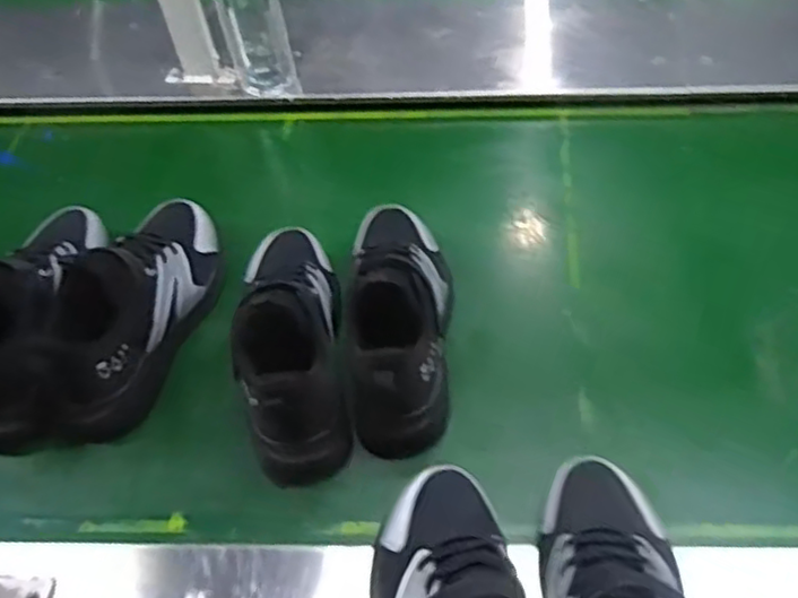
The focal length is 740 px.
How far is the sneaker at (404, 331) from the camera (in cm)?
66.3
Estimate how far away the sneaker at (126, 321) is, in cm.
67.8
